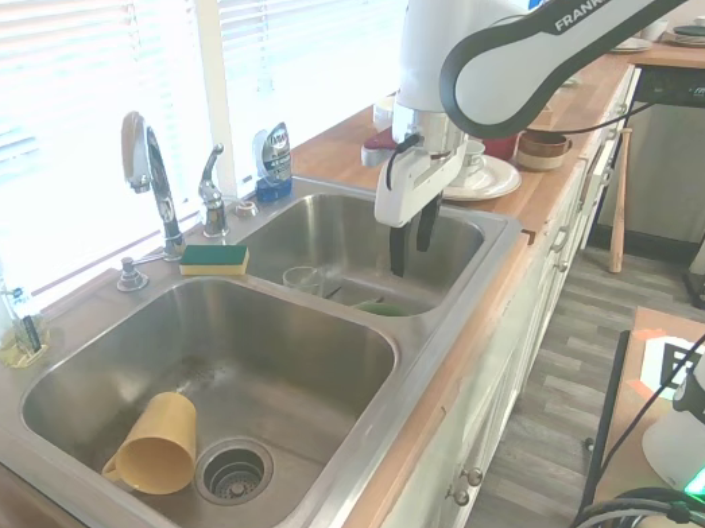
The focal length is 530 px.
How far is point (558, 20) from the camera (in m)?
0.446
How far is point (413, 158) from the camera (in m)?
0.618
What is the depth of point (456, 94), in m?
0.503
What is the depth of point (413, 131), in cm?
62.4
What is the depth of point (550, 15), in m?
0.448
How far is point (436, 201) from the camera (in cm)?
74.3
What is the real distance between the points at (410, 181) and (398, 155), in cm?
3.4
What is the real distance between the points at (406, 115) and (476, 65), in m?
0.145
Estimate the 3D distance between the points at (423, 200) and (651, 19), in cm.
29.8
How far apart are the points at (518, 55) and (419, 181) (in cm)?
20.3
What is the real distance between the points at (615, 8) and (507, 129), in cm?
12.2
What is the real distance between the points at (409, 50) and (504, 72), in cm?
14.9
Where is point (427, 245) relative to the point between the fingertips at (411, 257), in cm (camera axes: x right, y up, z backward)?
2.8, 1.9, -2.2
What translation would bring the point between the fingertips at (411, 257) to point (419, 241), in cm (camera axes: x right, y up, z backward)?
1.7, 2.5, -2.6
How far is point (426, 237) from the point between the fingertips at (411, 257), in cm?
4.2
